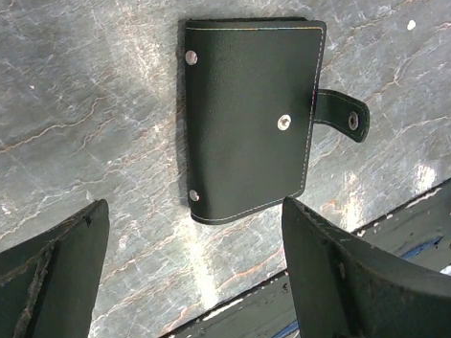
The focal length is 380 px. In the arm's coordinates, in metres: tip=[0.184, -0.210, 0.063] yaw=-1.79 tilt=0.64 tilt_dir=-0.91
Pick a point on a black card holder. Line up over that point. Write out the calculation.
Black card holder: pixel (254, 99)
Where the gripper would land: (149, 161)
Error right in the picture ≈ 0.052 m
Error up in the picture ≈ 0.031 m
Picture right, in the arm's axes = (cos(yaw), sin(yaw)) = (cos(-1.79), sin(-1.79)) = (-0.217, -0.976)
Picture up, in the arm's axes = (-sin(yaw), cos(yaw)) = (0.976, -0.217)
Move = error right · picture right + error up · picture up = 0.052 · (-0.217, -0.976) + 0.031 · (0.976, -0.217) = (0.019, -0.057) m
Goal = tip + move = (0.184, -0.210) + (0.019, -0.057) = (0.203, -0.267) m
Distance to move = √(0.019² + (-0.057)²) = 0.060 m
Lined up before the move (within 0.02 m)? 0.060 ≥ 0.02, so no
